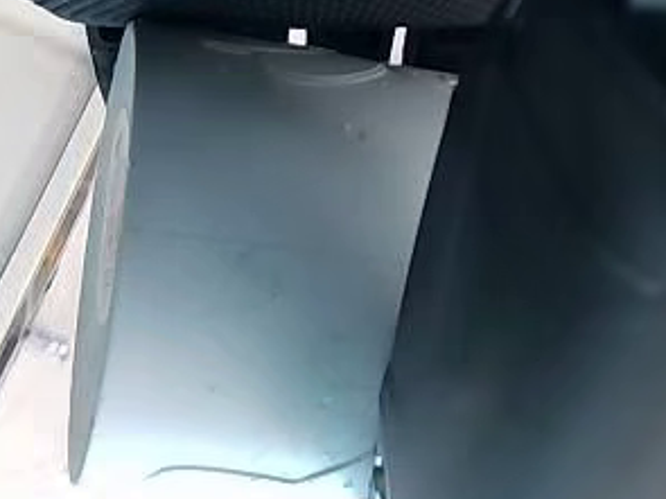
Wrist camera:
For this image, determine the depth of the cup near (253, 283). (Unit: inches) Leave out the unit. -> 3.2
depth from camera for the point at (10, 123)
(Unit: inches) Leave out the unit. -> 48.3
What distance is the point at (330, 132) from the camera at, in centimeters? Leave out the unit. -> 8.6
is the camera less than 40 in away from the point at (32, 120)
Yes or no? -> No.
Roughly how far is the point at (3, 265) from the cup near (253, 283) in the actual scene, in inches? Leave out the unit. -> 48.0
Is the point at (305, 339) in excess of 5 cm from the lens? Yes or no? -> Yes.
